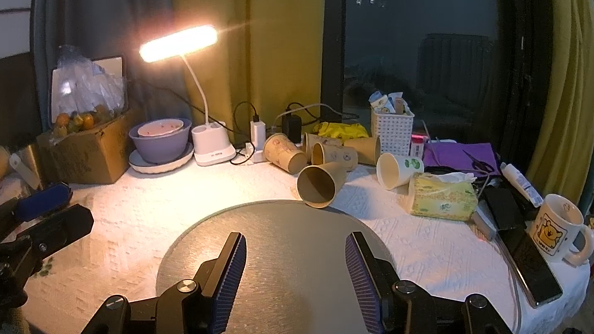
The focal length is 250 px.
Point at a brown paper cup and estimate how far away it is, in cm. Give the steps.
Location: (318, 183)
Edges: (302, 169), (337, 193)
Apparent size = sqrt((337 - 302)^2 + (193 - 169)^2) = 42 px
Real size: about 7.1 cm
Distance from the camera = focal length * real size / apparent size = 250 * 7.1 / 42 = 42.3 cm
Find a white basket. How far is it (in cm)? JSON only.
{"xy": [394, 129], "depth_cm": 56.9}
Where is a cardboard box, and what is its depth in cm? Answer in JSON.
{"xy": [88, 157], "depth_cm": 43.0}
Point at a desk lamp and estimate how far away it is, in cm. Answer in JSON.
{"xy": [212, 148], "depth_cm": 61.0}
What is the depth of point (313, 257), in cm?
32.6
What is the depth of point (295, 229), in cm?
38.1
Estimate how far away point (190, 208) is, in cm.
42.7
